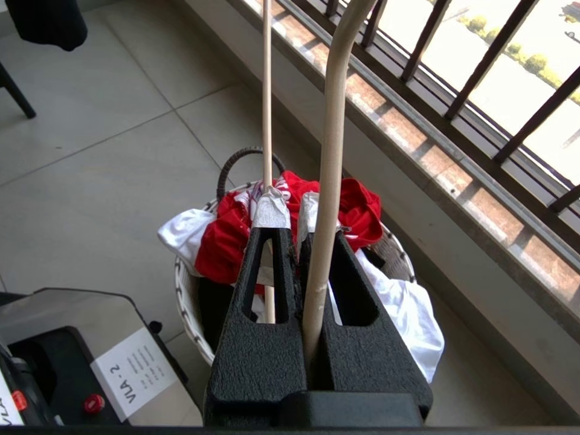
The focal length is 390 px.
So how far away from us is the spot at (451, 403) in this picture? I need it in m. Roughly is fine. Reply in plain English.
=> 0.87 metres.
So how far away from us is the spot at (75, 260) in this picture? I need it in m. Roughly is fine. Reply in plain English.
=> 0.91 metres.
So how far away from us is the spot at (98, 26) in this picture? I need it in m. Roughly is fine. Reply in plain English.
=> 1.33 metres.
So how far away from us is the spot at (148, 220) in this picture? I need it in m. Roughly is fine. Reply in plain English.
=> 0.98 metres.
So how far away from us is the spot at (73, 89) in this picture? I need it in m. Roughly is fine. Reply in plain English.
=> 1.18 metres.
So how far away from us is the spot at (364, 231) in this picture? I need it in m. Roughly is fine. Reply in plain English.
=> 0.61 metres.
